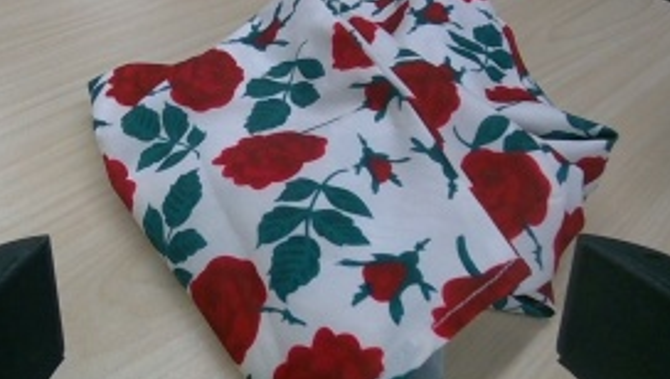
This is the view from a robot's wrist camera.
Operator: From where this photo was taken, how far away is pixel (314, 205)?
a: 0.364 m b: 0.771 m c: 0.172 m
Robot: c
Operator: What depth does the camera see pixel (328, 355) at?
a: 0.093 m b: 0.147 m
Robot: b
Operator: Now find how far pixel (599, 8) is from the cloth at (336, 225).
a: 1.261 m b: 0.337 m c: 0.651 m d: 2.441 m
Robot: b
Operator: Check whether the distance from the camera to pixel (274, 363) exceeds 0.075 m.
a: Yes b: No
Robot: a
